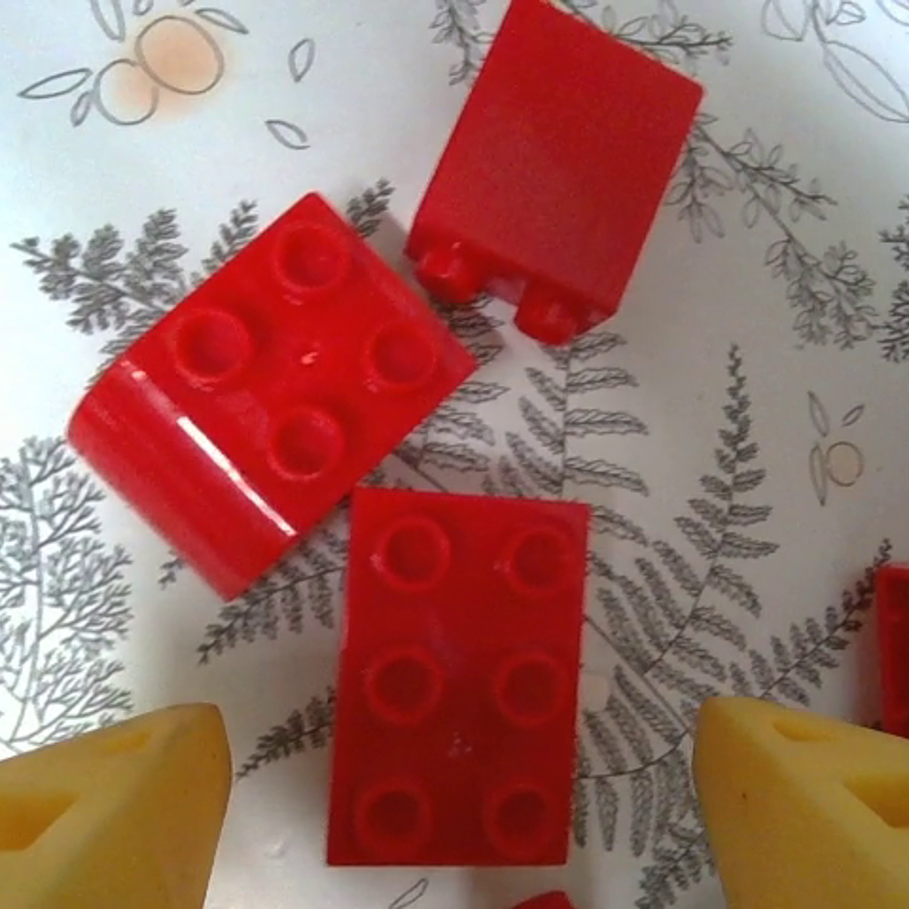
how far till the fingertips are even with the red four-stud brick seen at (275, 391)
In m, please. About 0.018 metres.
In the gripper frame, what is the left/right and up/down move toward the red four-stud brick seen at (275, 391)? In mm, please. Left: 23 millimetres; up: 40 millimetres.
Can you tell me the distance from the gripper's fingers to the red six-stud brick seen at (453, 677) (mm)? About 7 millimetres.
